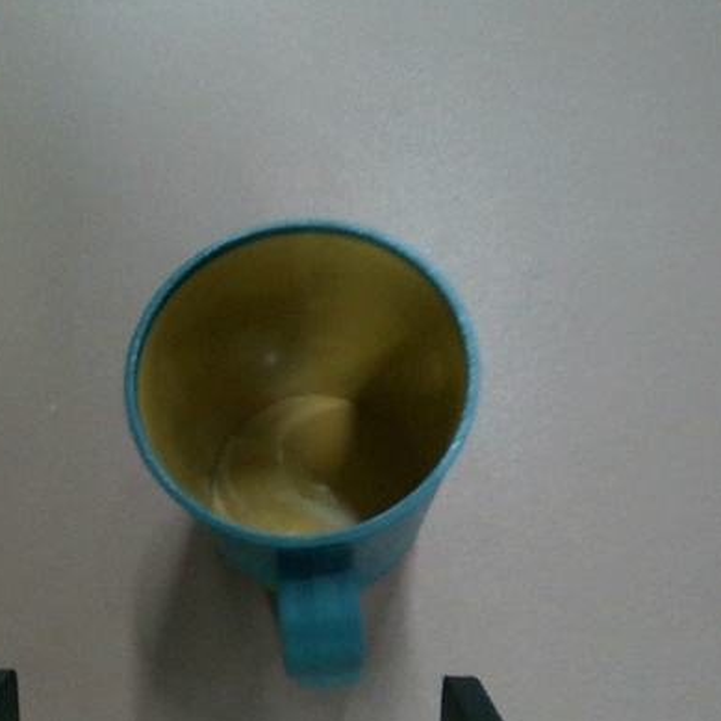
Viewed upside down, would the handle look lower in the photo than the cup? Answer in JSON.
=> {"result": "no"}
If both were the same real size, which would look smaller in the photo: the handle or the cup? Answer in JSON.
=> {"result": "the cup"}
